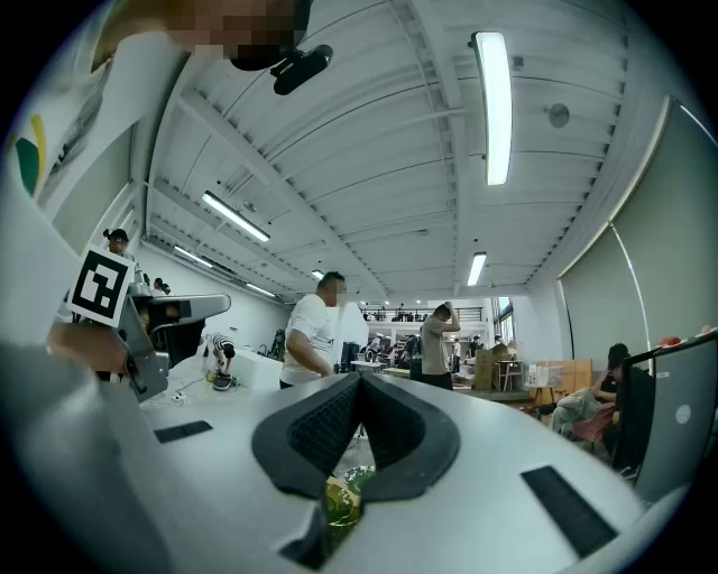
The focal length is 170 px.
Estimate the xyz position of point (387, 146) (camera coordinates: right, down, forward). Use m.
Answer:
(0.243, -1.347, 1.313)

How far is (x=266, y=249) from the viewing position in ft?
11.17

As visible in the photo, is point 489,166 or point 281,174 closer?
point 489,166

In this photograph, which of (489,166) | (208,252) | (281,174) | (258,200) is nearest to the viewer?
(489,166)

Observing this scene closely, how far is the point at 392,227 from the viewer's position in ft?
7.92

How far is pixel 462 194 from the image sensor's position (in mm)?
1535

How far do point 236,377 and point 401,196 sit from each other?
13.886 feet

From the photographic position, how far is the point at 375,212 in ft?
7.12

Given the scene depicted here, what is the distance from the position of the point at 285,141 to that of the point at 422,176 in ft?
4.80

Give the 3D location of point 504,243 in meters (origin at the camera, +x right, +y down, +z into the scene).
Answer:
(2.340, -0.744, 2.260)

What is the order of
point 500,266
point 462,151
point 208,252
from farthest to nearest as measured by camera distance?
1. point 208,252
2. point 500,266
3. point 462,151

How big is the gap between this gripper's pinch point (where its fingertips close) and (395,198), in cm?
218.9

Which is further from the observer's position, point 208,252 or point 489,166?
point 208,252

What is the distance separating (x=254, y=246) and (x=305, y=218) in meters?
1.88

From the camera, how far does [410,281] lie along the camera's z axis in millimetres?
4202

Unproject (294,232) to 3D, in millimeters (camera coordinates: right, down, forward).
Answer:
(-1176, -987, 2772)

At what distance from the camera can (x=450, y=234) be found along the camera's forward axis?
2.36m

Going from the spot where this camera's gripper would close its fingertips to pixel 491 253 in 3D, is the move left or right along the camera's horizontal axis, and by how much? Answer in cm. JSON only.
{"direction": "right", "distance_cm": 233.7}

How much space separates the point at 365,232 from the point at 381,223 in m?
0.35

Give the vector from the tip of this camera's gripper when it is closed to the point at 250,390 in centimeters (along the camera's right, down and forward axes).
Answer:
(-205.2, 183.6, 243.2)

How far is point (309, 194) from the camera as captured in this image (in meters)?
1.97

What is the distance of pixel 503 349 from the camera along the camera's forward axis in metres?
4.00

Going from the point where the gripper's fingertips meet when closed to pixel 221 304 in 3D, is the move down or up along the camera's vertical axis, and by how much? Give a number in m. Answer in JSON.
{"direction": "up", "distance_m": 0.032}

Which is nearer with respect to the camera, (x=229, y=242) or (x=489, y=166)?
(x=489, y=166)

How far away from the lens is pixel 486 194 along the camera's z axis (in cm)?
156.6

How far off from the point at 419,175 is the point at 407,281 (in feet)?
9.53

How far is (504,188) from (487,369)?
4340mm
